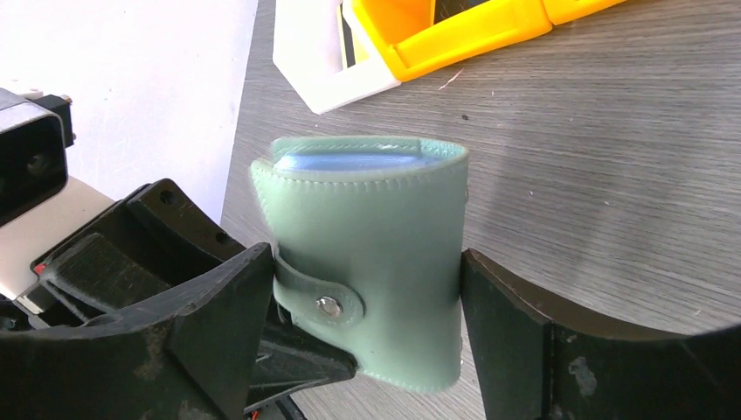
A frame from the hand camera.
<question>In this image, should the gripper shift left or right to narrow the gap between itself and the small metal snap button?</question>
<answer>Left.</answer>
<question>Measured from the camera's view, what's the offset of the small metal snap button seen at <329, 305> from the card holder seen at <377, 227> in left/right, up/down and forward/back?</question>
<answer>Left: 1.7 centimetres, down: 2.9 centimetres and forward: 1.9 centimetres.</answer>
